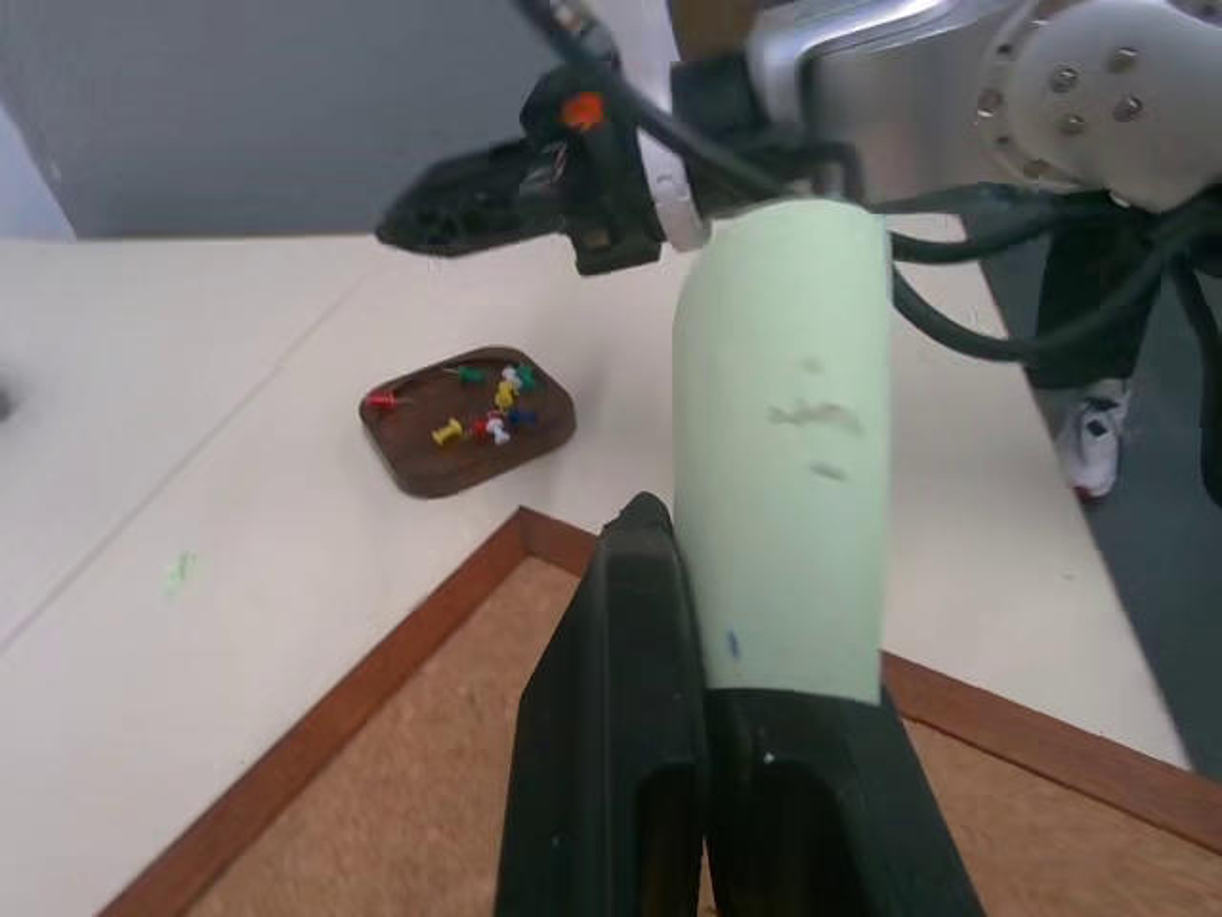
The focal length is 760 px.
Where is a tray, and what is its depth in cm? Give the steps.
Position in the image: (470, 419)
Edges: (379, 454), (557, 383)
Size in pixels = sqrt((557 - 379)^2 + (454 - 383)^2) = 192 px
Real size: about 8.7 cm
Distance from the camera = focal length * real size / size in pixels = 760 * 8.7 / 192 = 34.4 cm
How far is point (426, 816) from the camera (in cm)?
20.0
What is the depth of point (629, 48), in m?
0.20
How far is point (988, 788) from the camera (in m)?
0.19
